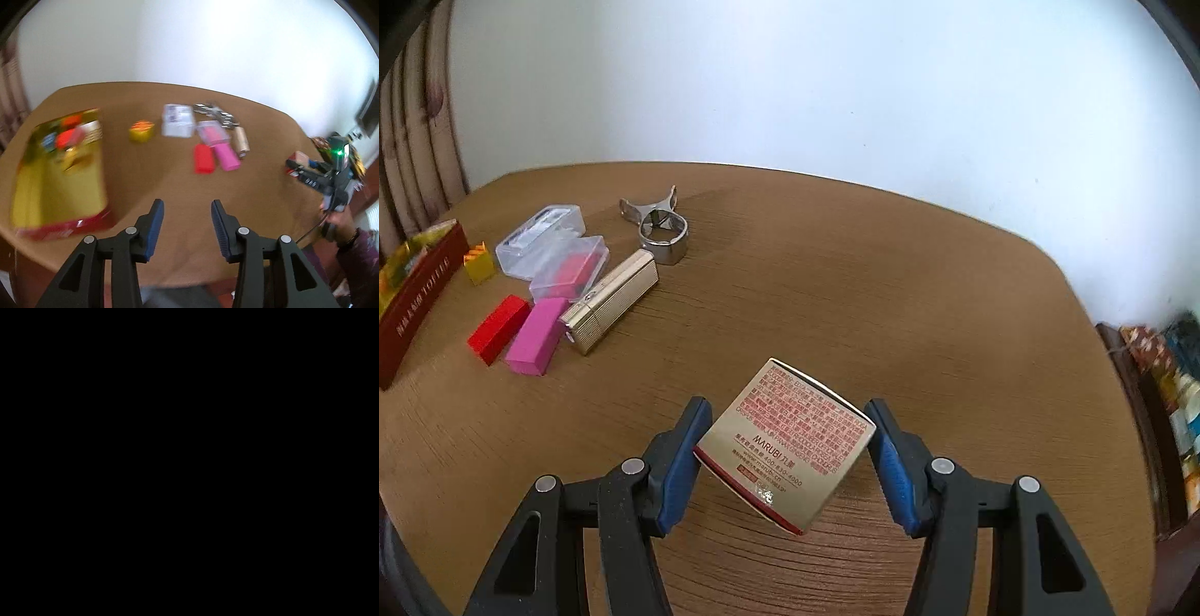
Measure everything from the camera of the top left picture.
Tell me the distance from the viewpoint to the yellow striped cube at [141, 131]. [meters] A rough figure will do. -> In this image, the depth of the yellow striped cube at [141, 131] is roughly 0.26 m.
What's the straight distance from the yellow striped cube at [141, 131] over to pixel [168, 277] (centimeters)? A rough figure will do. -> In the real scene, the yellow striped cube at [141, 131] and pixel [168, 277] are separated by 25 cm, point to point.
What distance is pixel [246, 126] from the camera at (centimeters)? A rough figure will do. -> The z-distance from the camera to pixel [246, 126] is 41 cm.
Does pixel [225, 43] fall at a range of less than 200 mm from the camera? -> no
